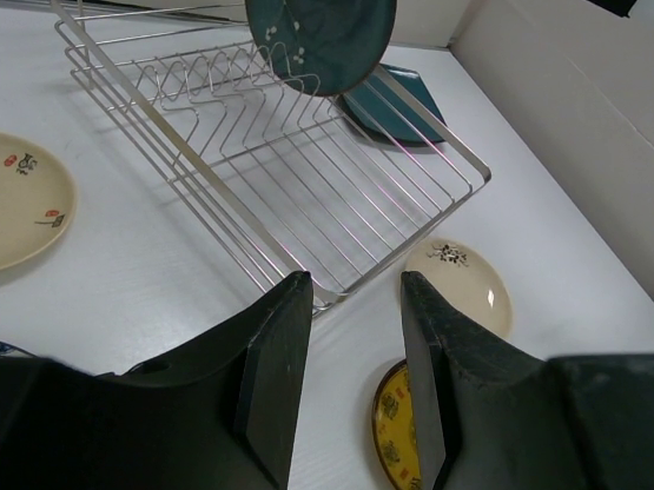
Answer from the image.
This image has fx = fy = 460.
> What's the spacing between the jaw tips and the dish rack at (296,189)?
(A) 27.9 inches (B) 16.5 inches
B
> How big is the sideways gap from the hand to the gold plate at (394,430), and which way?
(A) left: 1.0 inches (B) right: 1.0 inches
B
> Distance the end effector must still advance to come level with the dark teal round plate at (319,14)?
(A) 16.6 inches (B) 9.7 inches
A
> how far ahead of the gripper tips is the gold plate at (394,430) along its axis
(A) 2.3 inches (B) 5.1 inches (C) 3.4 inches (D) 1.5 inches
D
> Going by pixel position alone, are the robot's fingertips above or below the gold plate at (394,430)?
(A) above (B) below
A
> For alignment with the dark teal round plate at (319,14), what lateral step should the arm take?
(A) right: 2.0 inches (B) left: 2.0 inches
B
